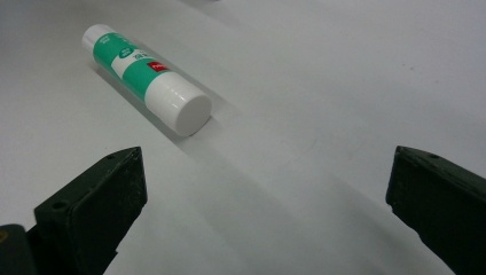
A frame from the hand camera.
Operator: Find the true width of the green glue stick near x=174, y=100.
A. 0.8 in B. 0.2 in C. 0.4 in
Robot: A
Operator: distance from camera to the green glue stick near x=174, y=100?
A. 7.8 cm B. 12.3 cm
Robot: B
